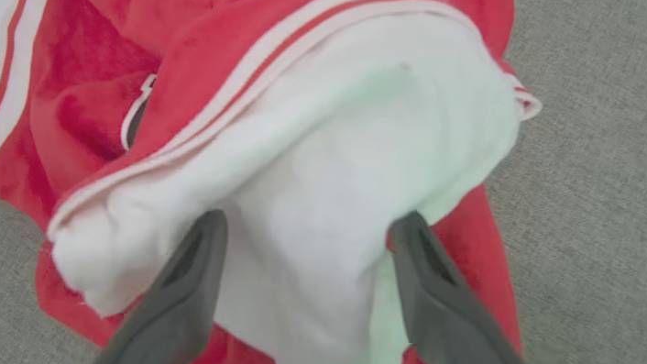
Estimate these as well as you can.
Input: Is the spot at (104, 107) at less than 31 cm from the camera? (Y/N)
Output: Y.
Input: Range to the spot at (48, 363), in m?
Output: Depth: 0.170 m.
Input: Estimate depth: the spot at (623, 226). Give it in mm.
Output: About 176 mm.
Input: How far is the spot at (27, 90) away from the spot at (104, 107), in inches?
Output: I get 1.7 in.
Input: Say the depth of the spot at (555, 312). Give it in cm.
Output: It's roughly 16.9 cm from the lens.
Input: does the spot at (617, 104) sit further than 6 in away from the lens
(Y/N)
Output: Y.
